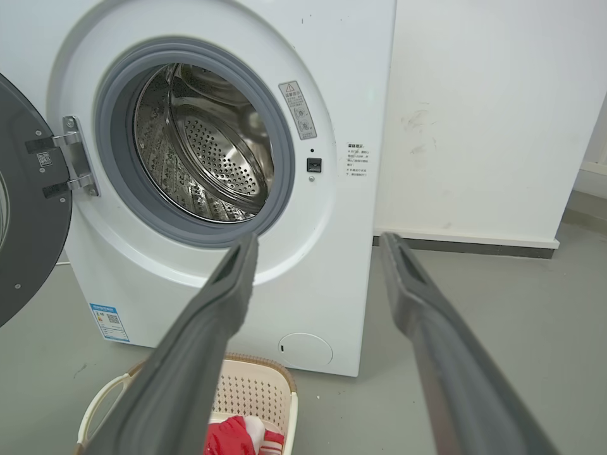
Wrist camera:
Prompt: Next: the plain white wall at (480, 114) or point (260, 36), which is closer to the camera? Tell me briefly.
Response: Point (260, 36) is closer to the camera.

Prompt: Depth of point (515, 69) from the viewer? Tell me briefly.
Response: Point (515, 69) sits about 83.5 cm away.

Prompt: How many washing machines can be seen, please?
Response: One washing machine.

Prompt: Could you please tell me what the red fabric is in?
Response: The red fabric is in the basket.

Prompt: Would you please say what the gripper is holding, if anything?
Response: The gripper is not holding anything.

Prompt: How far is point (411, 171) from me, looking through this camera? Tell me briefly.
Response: About 102.5 cm from the camera.

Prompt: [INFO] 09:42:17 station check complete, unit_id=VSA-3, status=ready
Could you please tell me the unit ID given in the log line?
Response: The unit ID in the log line is VSA-3.

